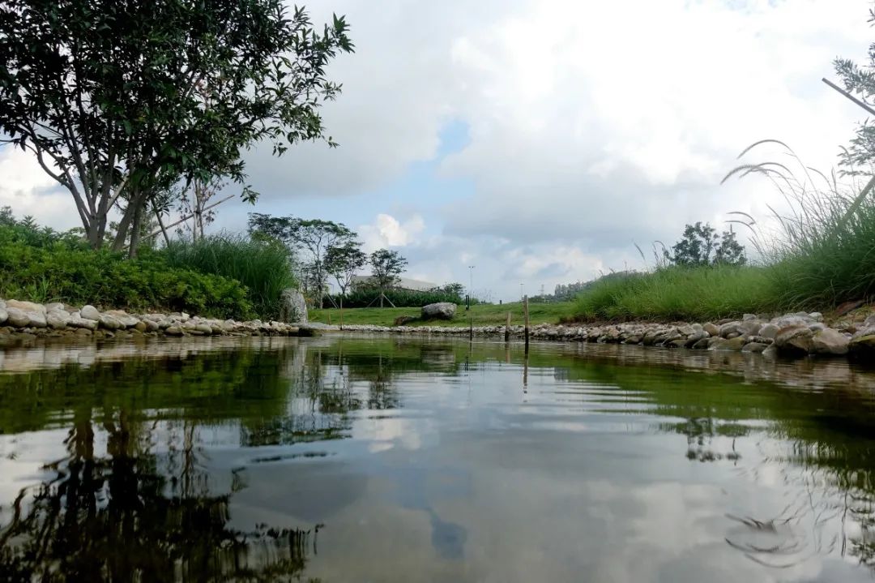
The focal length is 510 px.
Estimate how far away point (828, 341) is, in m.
4.520
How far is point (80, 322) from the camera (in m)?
6.020
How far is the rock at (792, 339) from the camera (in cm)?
482.8
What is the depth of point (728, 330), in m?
6.625
